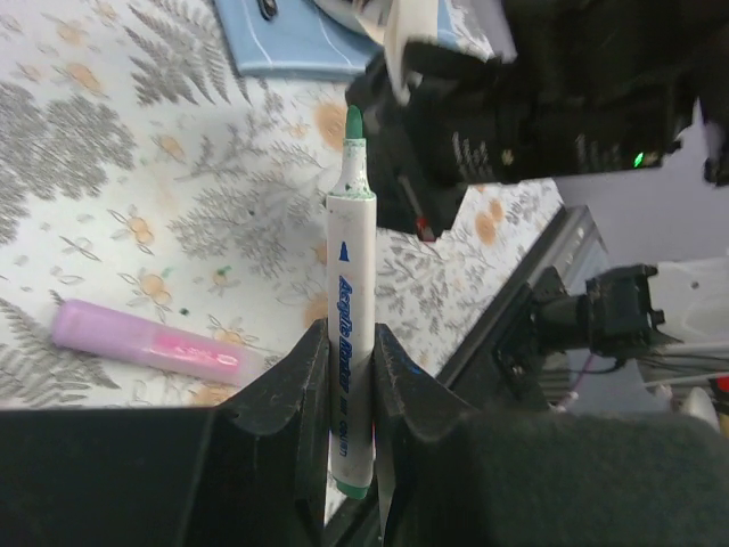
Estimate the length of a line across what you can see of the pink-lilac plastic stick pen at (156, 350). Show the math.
True size ≈ 2.3 cm
Endpoints: (152, 367), (163, 325)
Size in the image = √((163 − 152)² + (367 − 325)²) = 43 px
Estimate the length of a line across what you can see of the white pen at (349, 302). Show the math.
True size ≈ 1.2 cm
Endpoints: (328, 302), (374, 302)
Size in the image = 374 − 328 = 46 px
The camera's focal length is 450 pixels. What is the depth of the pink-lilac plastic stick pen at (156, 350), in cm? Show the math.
Depth = focal length × true size / size in the image = 450 × 2.3 / 43 = 24.1 cm
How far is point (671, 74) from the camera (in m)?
0.16
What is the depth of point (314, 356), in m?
0.11
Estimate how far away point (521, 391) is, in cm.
48.5
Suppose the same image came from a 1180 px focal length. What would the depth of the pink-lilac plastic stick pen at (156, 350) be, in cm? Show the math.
Depth = focal length × true size / size in the image = 1180 × 2.3 / 43 = 63.1 cm
